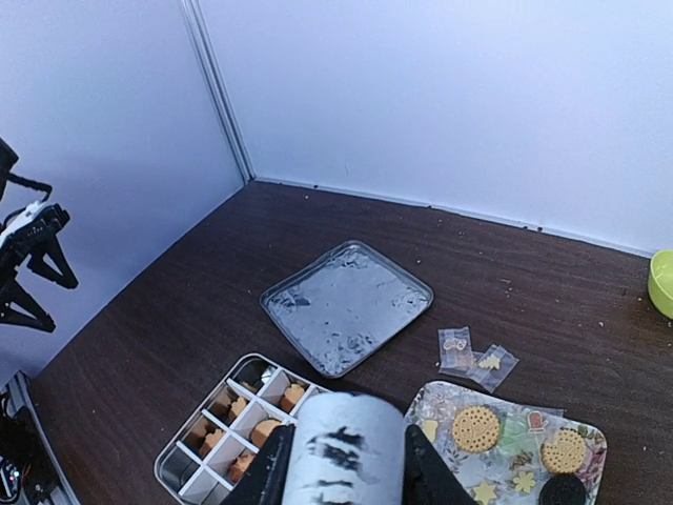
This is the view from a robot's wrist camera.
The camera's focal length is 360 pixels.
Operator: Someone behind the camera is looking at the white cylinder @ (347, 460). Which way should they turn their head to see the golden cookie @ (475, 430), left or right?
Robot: Right
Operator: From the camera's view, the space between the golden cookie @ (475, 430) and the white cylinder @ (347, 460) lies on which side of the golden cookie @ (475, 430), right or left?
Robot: Left
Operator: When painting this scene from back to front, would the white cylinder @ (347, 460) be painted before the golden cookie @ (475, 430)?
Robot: No
